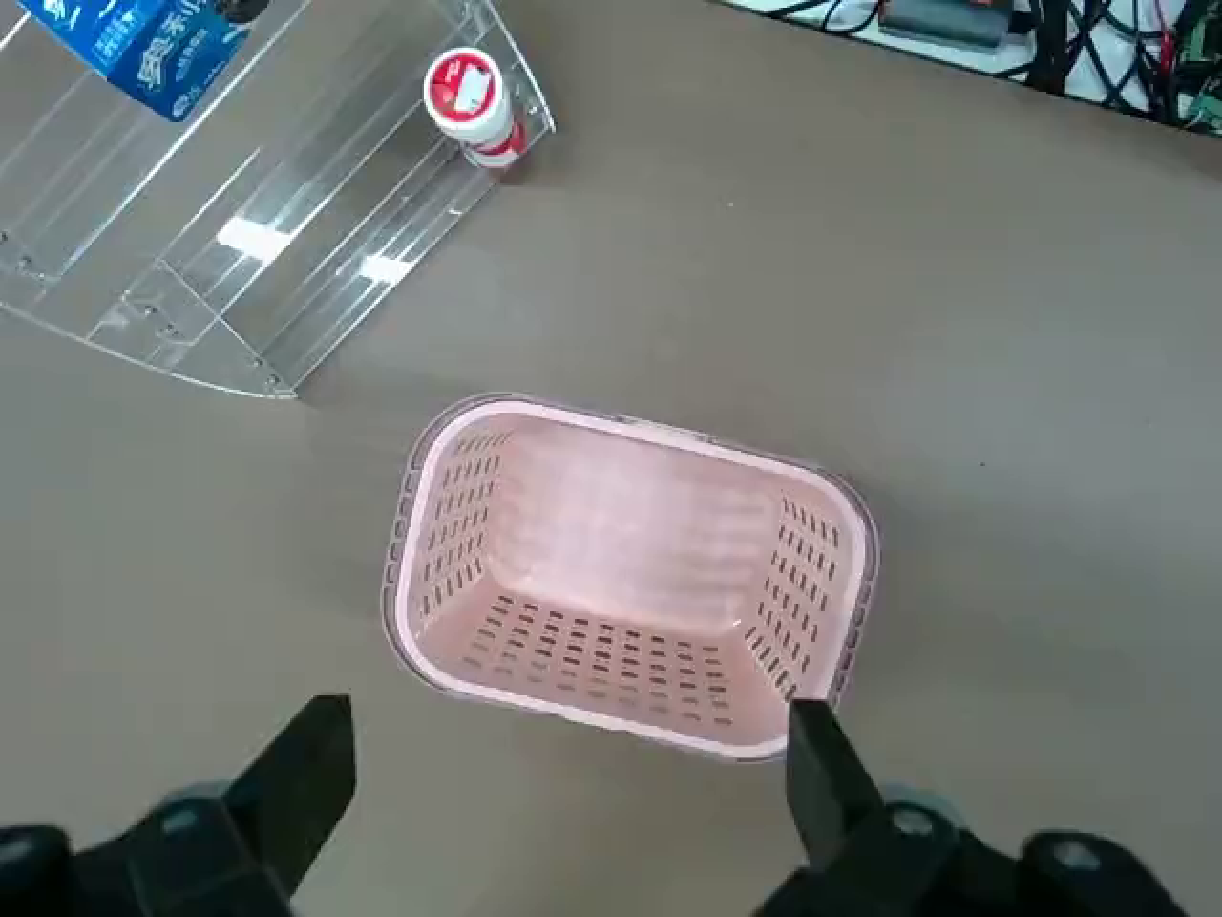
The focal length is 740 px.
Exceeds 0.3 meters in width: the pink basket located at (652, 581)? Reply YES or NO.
NO
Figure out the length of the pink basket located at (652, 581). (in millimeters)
Somewhere around 296 millimeters.
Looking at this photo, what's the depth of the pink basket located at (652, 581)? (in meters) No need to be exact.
The pink basket located at (652, 581) sits about 0.64 meters away.
